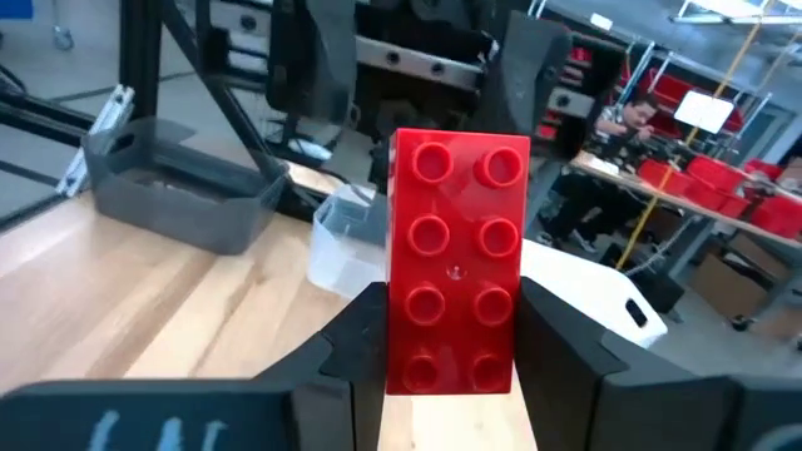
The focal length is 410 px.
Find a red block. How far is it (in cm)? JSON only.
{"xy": [458, 171], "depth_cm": 9.2}
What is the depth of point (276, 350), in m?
0.352
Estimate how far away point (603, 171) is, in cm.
206.5
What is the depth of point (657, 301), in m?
2.472
